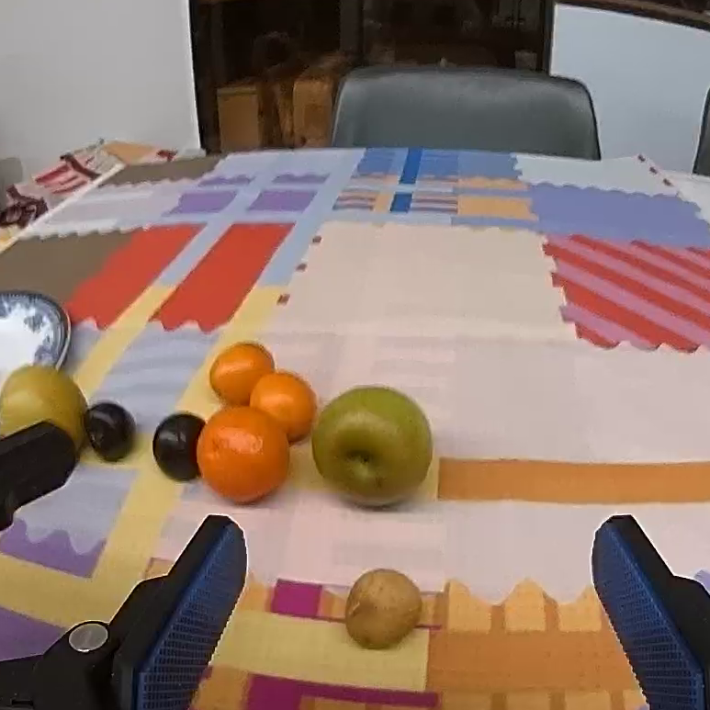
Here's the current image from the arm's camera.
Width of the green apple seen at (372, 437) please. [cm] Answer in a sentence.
The real width of the green apple seen at (372, 437) is roughly 4.7 cm.
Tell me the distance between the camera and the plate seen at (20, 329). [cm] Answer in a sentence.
The plate seen at (20, 329) sits 32.9 cm from the camera.
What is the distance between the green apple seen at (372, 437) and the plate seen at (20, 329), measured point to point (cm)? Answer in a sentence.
The Euclidean distance from the green apple seen at (372, 437) to the plate seen at (20, 329) measures 29.4 cm.
